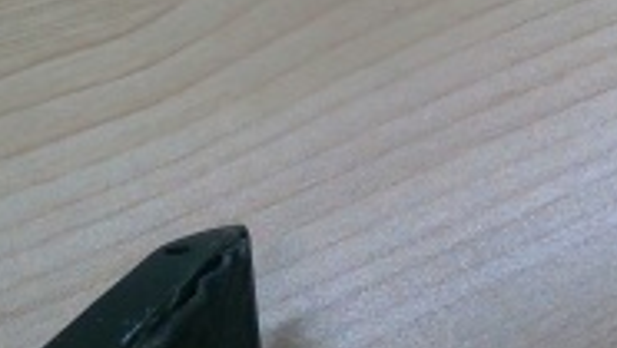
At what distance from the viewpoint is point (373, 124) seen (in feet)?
0.416

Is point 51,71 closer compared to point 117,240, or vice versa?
point 117,240

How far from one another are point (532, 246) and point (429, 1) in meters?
0.056

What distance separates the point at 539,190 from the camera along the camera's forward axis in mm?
114

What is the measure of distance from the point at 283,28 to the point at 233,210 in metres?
0.040

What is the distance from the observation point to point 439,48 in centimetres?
13.3

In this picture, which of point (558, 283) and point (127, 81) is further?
point (127, 81)

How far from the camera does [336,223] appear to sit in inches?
4.63

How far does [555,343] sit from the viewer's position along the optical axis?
100mm

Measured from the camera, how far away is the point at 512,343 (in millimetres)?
101

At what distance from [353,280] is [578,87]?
0.174 feet

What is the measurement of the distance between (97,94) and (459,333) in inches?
3.12

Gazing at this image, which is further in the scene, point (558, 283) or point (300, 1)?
point (300, 1)

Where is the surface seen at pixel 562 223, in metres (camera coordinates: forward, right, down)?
(0.110, 0.040, 0.008)

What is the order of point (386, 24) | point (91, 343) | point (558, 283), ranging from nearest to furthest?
1. point (91, 343)
2. point (558, 283)
3. point (386, 24)

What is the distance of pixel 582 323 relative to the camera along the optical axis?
0.101m

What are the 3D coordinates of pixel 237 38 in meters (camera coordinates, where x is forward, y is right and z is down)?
(0.143, -0.012, -0.025)

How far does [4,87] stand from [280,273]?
0.066 metres

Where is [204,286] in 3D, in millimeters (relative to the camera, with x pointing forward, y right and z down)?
(80, -11, 12)

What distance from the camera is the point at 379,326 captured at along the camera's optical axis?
0.107 metres

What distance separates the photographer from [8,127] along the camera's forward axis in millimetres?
141

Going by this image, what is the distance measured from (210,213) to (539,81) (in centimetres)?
6.1

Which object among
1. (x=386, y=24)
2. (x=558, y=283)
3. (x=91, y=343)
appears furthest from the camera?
(x=386, y=24)
